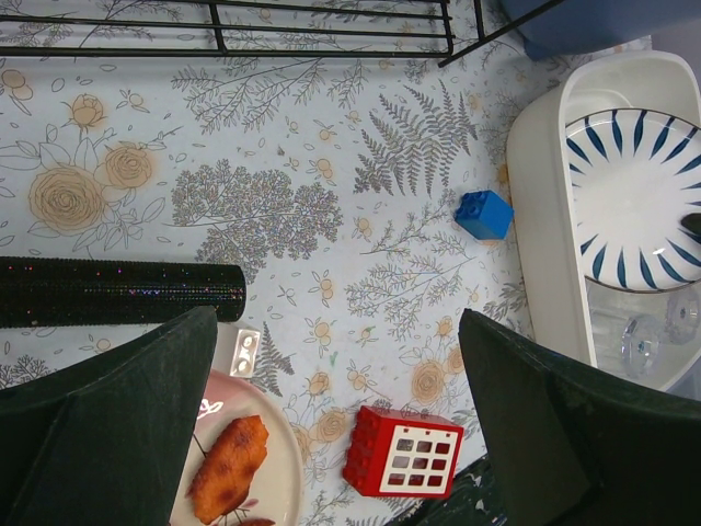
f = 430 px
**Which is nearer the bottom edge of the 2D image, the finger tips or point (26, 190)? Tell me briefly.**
The finger tips are closer to the bottom edge than point (26, 190).

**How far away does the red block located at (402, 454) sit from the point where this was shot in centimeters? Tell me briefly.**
35.2 centimeters or so.

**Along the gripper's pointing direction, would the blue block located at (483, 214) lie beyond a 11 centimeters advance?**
yes

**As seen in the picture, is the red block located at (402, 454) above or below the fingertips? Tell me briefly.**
The red block located at (402, 454) appears below the fingertips in the picture.

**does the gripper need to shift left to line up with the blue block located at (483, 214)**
no

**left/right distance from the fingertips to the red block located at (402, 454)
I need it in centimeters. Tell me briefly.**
Looks like 5.1 centimeters right.

